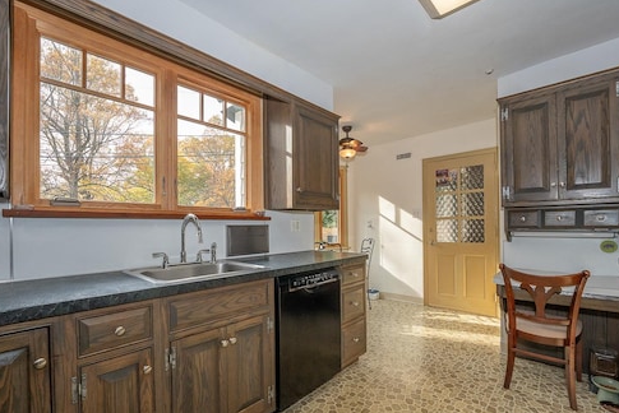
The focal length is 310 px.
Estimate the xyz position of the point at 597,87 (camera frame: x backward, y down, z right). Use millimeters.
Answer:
(-2272, -844, 2075)

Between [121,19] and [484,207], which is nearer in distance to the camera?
[121,19]

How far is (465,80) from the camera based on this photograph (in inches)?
119

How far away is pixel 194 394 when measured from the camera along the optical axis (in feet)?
4.66

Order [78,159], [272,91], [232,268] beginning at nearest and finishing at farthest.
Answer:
[78,159]
[232,268]
[272,91]

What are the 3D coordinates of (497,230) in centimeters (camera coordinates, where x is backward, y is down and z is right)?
(-386, 32, 237)

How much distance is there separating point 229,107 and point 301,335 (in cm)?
180

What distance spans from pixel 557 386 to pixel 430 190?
2.77m

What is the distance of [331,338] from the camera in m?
2.18

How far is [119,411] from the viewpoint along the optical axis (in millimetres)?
1187

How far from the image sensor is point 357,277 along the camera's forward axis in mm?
2522

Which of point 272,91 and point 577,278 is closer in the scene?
point 577,278

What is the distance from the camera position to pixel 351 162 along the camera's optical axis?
5.45 meters

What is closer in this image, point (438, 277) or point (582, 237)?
point (582, 237)

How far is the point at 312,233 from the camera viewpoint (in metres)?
3.04

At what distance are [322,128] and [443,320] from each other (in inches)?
110

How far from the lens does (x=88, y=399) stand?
1.12m

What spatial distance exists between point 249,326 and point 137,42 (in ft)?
5.73

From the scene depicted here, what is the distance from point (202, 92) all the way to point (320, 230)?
3.34 m

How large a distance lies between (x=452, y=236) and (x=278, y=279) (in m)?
3.22

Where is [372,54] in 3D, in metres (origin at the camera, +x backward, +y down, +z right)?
(-2.58, -1.22, 0.51)

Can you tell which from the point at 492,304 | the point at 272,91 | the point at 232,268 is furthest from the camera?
the point at 492,304

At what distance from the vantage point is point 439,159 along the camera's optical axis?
173 inches
